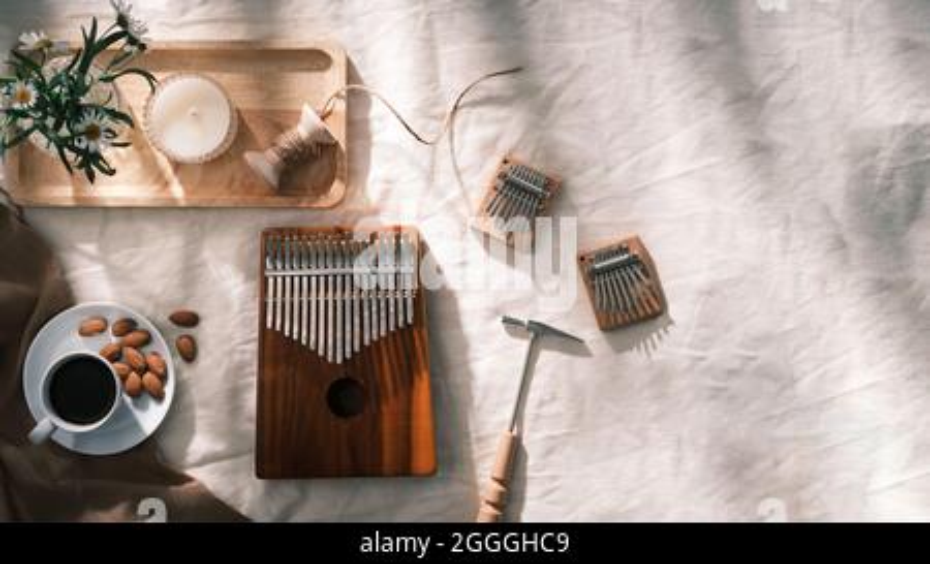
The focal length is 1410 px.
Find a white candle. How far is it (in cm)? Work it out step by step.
Pixel: (191, 118)
Opposite edges: (160, 85), (222, 151)
Size in pixels = √((222 − 160)² + (151 − 85)²) = 91 px
Actual size ≈ 6.6 cm
Depth = focal length × actual size / size in pixels = 1410 × 6.6 / 91 = 102.3 cm
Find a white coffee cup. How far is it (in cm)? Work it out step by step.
Pixel: (69, 410)
Opposite edges: (32, 441), (108, 362)
Size in pixels = √((108 − 32)² + (441 − 362)²) = 110 px
Actual size ≈ 7.8 cm
Depth = focal length × actual size / size in pixels = 1410 × 7.8 / 110 = 100.0 cm
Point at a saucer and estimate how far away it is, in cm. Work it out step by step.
Pixel: (129, 412)
Opposite edges: (54, 317), (141, 441)
Size in pixels = √((141 − 54)² + (441 − 317)²) = 151 px
Actual size ≈ 11.0 cm
Depth = focal length × actual size / size in pixels = 1410 × 11.0 / 151 = 102.7 cm
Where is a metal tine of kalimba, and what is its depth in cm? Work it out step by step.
Pixel: (337, 298)
Opposite edges: (337, 238), (339, 360)
Size in pixels = √((339 − 337)² + (360 − 238)²) = 122 px
Actual size ≈ 8.8 cm
Depth = focal length × actual size / size in pixels = 1410 × 8.8 / 122 = 101.7 cm
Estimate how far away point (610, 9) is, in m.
1.059
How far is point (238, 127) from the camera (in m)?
1.037
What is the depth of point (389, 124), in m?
1.051
